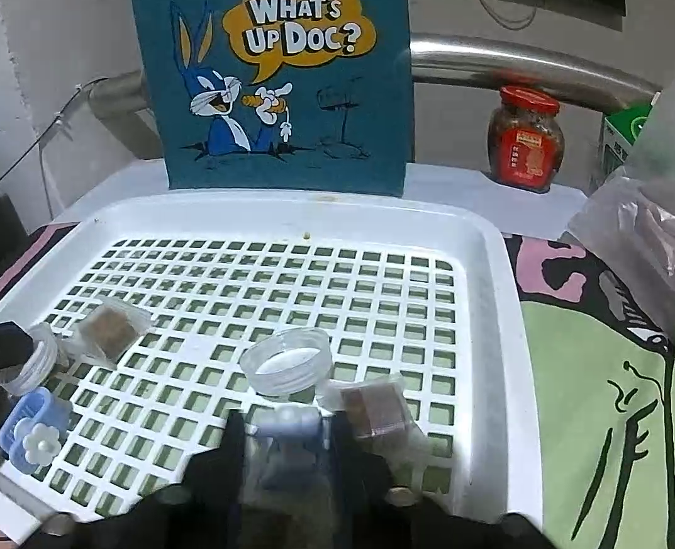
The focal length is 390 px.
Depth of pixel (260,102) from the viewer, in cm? 34.9
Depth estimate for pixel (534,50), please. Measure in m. 0.350
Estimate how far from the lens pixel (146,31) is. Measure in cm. 30.0
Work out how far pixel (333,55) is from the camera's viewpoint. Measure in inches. 12.2
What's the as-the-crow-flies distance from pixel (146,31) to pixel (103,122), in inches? 9.3
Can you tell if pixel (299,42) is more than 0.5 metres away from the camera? No.
